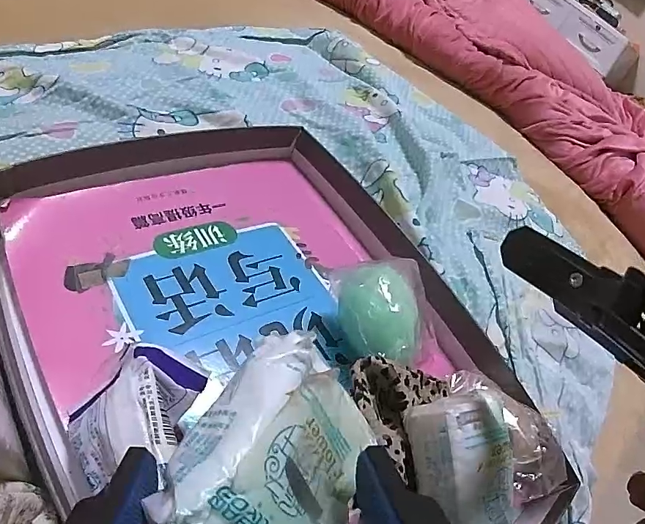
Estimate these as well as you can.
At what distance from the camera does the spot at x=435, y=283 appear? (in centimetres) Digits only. 26.7
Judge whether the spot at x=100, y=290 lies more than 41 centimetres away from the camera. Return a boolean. false
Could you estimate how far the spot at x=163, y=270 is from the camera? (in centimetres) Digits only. 22.5
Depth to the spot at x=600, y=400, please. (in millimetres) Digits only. 293
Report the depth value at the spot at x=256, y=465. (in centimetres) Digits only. 10.0
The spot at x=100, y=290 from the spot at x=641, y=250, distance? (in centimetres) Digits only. 71.0
